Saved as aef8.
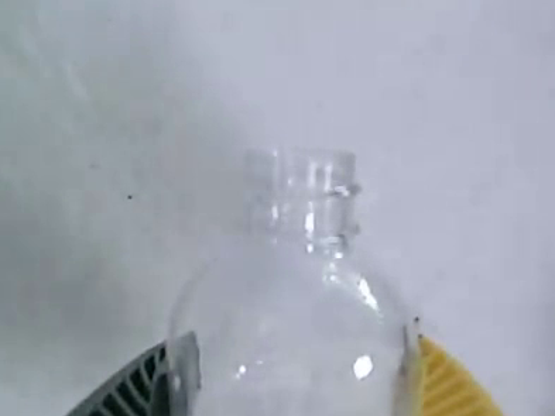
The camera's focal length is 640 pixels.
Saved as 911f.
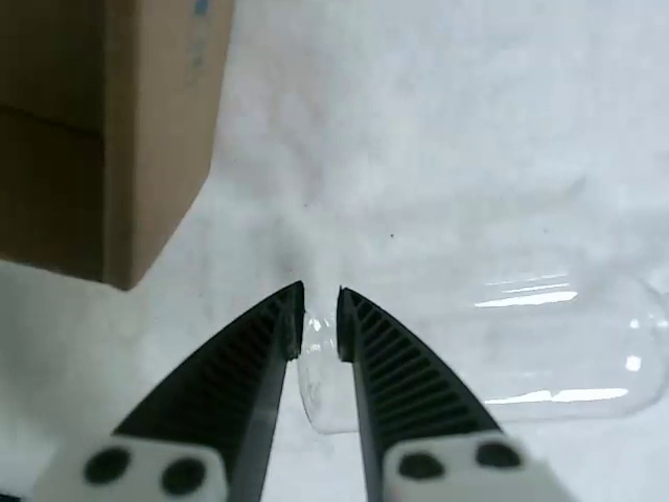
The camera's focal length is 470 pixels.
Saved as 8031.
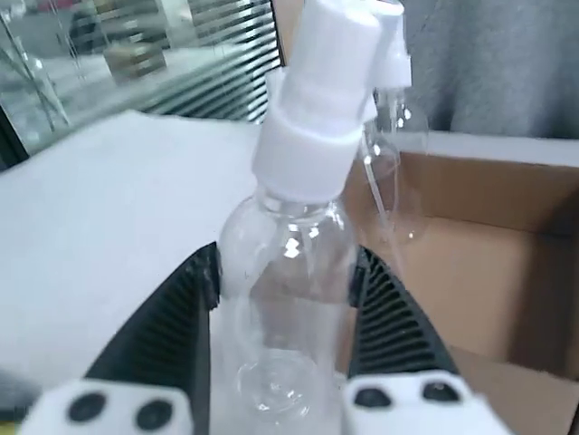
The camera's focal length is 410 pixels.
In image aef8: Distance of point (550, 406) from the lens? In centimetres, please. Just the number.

19.3

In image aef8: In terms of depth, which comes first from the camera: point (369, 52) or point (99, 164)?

point (99, 164)

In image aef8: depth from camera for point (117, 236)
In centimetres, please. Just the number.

16.3

